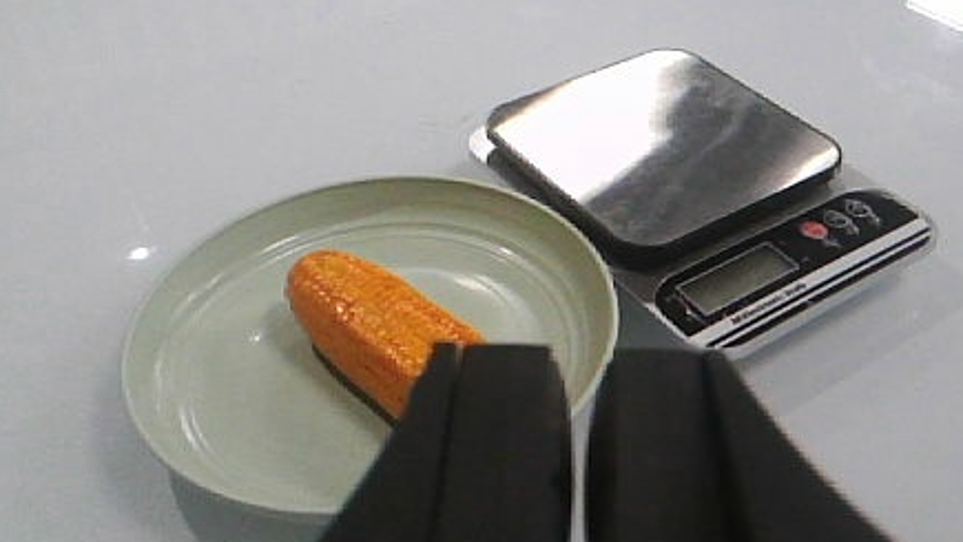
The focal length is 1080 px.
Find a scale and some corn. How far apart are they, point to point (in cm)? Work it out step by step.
Scale: pixel (722, 209), depth ~ 49.3 cm
Corn: pixel (368, 321), depth ~ 42.1 cm
Difference across the image ~ 15.2 cm
Depth difference = 49.3 - 42.1 = 7.2 cm
Distance = sqrt(difference across the image**2 + depth difference**2) = sqrt(15.2**2 + 7.2**2) = 16.8 cm
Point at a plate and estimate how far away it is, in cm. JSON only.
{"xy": [235, 403], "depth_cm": 43.3}
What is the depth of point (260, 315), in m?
0.477
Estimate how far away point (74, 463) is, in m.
0.420
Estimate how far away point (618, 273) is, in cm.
47.6
